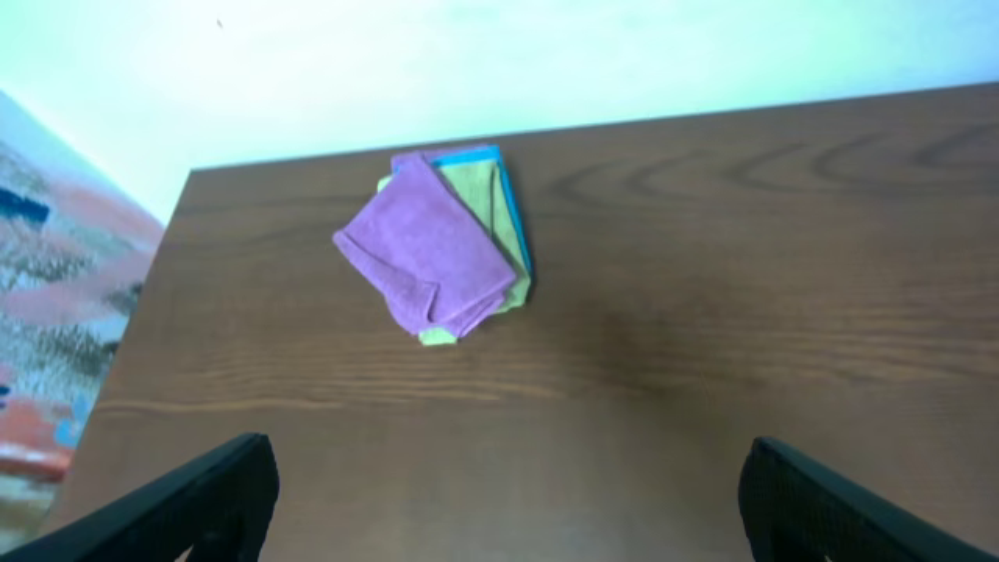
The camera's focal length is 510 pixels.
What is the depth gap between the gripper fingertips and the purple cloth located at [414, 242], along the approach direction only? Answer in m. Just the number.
0.375
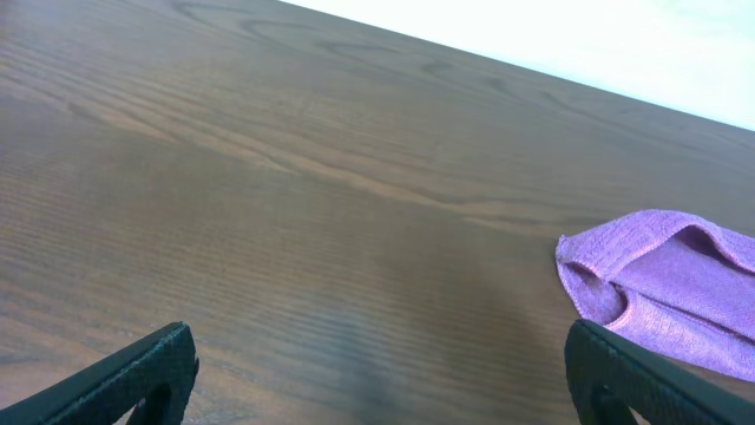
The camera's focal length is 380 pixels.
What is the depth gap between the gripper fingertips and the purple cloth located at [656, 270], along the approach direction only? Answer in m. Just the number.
0.164
